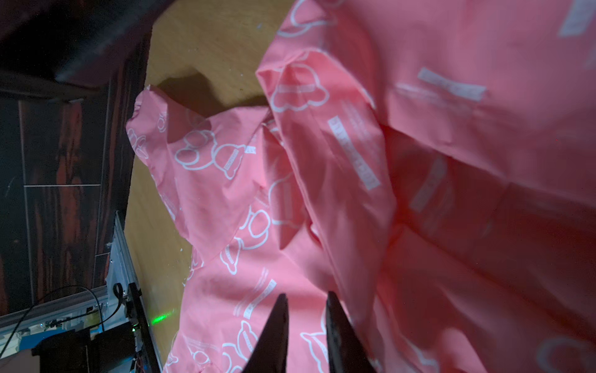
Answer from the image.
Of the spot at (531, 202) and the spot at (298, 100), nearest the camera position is the spot at (531, 202).
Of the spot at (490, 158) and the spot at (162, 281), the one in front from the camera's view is the spot at (490, 158).
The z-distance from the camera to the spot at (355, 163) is 0.104 m.
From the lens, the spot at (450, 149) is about 0.085 m away.
